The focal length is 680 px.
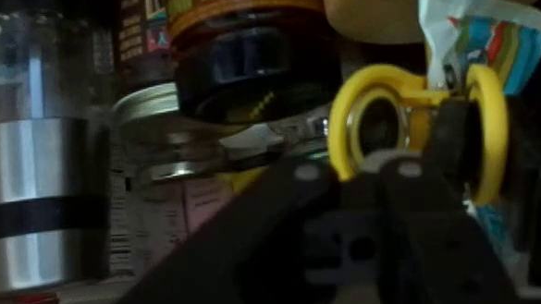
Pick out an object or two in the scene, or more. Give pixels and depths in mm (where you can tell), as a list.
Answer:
- crinkly packet [499,44]: 177 mm
- yellow-handled scissors [418,97]: 168 mm
- steel-and-clear grinder [37,164]

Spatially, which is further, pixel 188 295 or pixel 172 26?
pixel 172 26

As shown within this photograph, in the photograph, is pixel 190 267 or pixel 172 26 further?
pixel 172 26

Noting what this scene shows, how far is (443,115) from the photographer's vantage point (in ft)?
0.49

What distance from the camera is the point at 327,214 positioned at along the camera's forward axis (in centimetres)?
11.4

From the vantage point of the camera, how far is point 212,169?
0.33 m

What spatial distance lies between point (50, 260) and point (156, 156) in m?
0.07

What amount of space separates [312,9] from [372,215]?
14.6cm

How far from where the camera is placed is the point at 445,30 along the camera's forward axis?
0.570 feet

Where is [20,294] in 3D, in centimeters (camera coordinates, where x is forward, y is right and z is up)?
(27.9, -9.4, -5.3)

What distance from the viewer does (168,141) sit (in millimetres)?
321

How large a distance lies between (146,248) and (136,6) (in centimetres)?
12.5

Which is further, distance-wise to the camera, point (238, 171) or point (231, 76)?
point (238, 171)

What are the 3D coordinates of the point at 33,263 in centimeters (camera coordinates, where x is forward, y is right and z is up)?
(27.6, -8.8, -4.1)

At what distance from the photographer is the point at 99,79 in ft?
0.99

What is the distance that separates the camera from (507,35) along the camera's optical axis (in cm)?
17.7

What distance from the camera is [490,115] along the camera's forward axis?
0.15 meters
